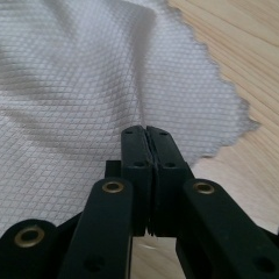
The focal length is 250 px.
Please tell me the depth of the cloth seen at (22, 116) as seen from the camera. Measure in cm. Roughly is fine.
approx. 10 cm
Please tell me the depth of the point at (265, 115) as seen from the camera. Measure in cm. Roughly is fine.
approx. 15 cm
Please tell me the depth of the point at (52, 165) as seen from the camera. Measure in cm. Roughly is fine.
approx. 10 cm
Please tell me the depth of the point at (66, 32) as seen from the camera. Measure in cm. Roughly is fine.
approx. 14 cm
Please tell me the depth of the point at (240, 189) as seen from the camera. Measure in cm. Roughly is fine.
approx. 13 cm
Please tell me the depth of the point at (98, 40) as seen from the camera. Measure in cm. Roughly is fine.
approx. 14 cm
